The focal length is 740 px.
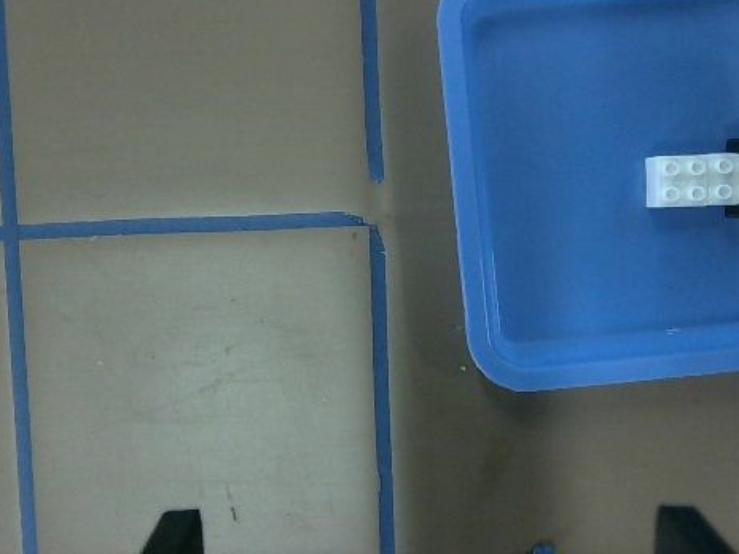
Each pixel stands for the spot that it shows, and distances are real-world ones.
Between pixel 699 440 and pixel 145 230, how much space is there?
0.395 m

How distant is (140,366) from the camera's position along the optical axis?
1.631 feet

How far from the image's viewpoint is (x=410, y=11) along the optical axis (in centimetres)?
47.3

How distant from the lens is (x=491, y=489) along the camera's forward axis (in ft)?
1.647

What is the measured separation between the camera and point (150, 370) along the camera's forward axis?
49.7 centimetres

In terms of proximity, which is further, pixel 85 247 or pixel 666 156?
pixel 85 247

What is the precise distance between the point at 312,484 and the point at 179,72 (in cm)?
28.8

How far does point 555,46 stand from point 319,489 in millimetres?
332

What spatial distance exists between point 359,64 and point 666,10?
201 millimetres

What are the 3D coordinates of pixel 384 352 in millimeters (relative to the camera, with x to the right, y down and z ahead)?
(10, 50, 494)

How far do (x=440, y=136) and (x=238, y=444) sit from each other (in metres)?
0.246

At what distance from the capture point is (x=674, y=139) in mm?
477

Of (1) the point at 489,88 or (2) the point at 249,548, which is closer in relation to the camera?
(1) the point at 489,88

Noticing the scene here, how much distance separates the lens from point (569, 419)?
49.7cm

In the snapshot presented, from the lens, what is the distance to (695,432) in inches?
19.54

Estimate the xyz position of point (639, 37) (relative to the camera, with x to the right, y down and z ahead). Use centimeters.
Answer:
(17.4, -15.5, 47.1)

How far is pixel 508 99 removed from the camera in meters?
0.476

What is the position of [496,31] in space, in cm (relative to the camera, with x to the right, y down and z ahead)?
(8.2, -15.9, 47.1)

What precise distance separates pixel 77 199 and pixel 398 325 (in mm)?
228

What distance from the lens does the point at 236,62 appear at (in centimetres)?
47.8
